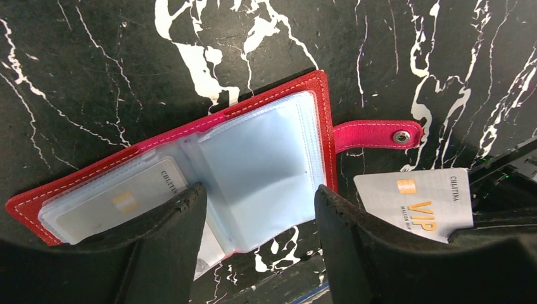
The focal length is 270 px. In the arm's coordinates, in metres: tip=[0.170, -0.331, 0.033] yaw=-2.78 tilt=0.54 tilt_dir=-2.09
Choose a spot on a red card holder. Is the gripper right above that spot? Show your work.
Red card holder: at (364, 133)
Where the gripper would land: (254, 181)
Gap right in the image ≈ 0.078 m
Gap up in the image ≈ 0.013 m
Image right, in the arm's axes = (cos(yaw), sin(yaw)) = (cos(-2.78), sin(-2.78)) = (-0.935, -0.354)
Image up, in the arm's axes = (-sin(yaw), cos(yaw)) = (0.354, -0.935)
Move = gap right × image right + gap up × image up = 0.078 × (-0.935, -0.354) + 0.013 × (0.354, -0.935) = (-0.068, -0.040) m
New position = tip + move = (0.170, -0.331) + (-0.068, -0.040) = (0.102, -0.371) m
Length of the move = √((-0.068)² + (-0.040)²) = 0.079 m
Lined up (within 0.02 m)? 0.079 ≥ 0.02, so no
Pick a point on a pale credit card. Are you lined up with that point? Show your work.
Pale credit card: at (418, 199)
Where the gripper would land: (254, 181)
Gap right in the image ≈ 0.077 m
Gap up in the image ≈ -0.006 m
Image right, in the arm's axes = (cos(yaw), sin(yaw)) = (cos(-2.78), sin(-2.78)) = (-0.935, -0.354)
Image up, in the arm's axes = (-sin(yaw), cos(yaw)) = (0.354, -0.935)
Move = gap right × image right + gap up × image up = 0.077 × (-0.935, -0.354) + (-0.006) × (0.354, -0.935) = (-0.074, -0.022) m
New position = tip + move = (0.170, -0.331) + (-0.074, -0.022) = (0.096, -0.353) m
Length of the move = √((-0.074)² + (-0.022)²) = 0.077 m
Lined up (within 0.02 m)? 0.077 ≥ 0.02, so no
